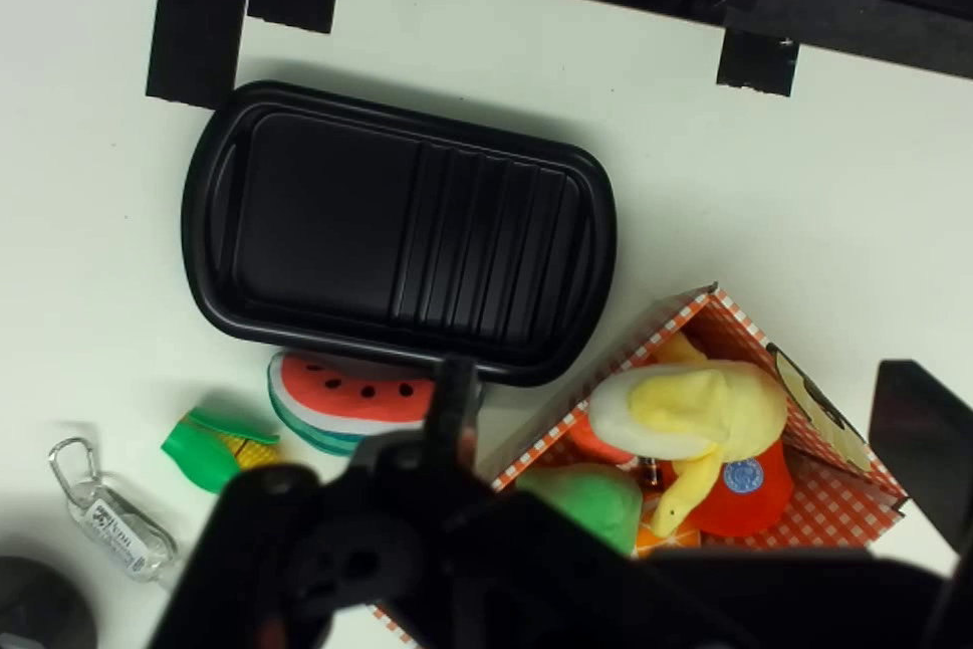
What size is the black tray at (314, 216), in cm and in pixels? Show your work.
Physical size ≈ 25.9 cm
Edge pixels: (183, 194), (610, 285)
Size in the image = √((610 − 183)² + (285 − 194)²) = 437 px
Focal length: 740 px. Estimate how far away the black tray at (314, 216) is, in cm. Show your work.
Distance from the camera = focal length × physical size ÷ size in the image = 740 × 25.9 ÷ 437 = 43.9 cm
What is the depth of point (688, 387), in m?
0.354
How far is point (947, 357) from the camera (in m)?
0.512
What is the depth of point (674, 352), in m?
0.407
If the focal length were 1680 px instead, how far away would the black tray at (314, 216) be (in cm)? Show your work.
Distance from the camera = focal length × physical size ÷ size in the image = 1680 × 25.9 ÷ 437 = 99.6 cm
